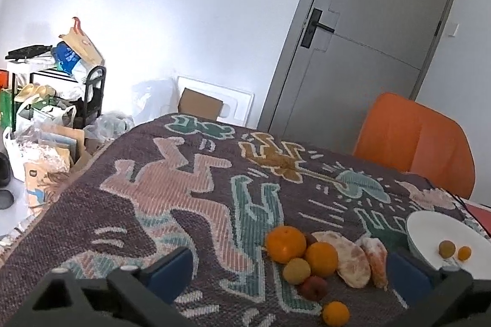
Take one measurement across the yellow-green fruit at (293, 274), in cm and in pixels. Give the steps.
True size ~ 2.8 cm
Opposite edges: (286, 281), (307, 262)
Size in pixels = sqrt((307 - 286)**2 + (281 - 262)**2) = 28 px
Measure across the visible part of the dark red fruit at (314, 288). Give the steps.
True size ~ 2.5 cm
Opposite edges: (305, 298), (324, 279)
Size in pixels = sqrt((324 - 305)**2 + (298 - 279)**2) = 27 px
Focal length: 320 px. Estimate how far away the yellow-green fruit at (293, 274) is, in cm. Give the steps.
Distance = focal length * true size / size in pixels = 320 * 2.8 / 28 = 32.0 cm
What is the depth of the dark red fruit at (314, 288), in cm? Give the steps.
Distance = focal length * true size / size in pixels = 320 * 2.5 / 27 = 29.6 cm
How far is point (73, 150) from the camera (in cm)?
109.6
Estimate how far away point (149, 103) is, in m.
1.536
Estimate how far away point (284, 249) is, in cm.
30.9
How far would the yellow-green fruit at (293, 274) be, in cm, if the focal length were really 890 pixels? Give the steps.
Distance = focal length * true size / size in pixels = 890 * 2.8 / 28 = 89.0 cm
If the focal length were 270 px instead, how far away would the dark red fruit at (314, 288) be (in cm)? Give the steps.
Distance = focal length * true size / size in pixels = 270 * 2.5 / 27 = 25.0 cm
